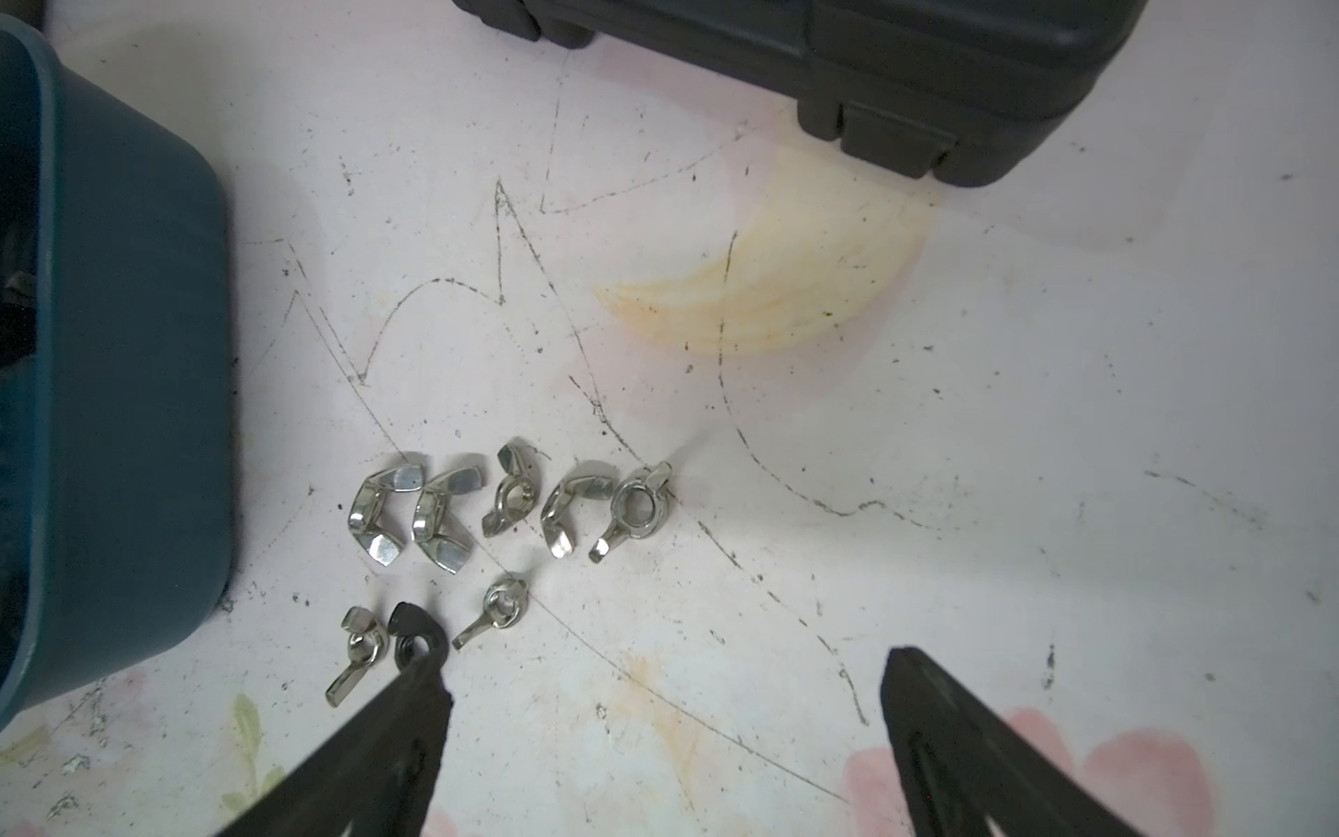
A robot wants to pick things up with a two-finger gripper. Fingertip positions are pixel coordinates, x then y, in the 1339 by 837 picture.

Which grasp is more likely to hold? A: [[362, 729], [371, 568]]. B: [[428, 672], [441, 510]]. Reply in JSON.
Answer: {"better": "A", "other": "misses"}

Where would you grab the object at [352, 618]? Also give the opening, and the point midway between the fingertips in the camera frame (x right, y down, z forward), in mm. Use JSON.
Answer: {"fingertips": [[329, 740], [401, 554]], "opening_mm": 76, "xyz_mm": [-120, 89, 189]}

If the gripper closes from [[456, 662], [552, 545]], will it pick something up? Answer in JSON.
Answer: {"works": true}

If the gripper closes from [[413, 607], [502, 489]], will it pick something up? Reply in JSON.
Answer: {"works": false, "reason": "misses"}

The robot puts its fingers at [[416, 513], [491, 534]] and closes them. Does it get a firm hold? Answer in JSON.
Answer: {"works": true}

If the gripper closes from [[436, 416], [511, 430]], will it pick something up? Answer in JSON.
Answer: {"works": false, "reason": "misses"}

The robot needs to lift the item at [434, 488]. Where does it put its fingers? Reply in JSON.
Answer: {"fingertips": [[411, 504], [498, 529]]}

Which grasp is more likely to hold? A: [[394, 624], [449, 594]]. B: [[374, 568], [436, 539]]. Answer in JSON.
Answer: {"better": "A", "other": "misses"}

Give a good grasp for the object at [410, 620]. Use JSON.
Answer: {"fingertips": [[395, 640], [458, 610]]}

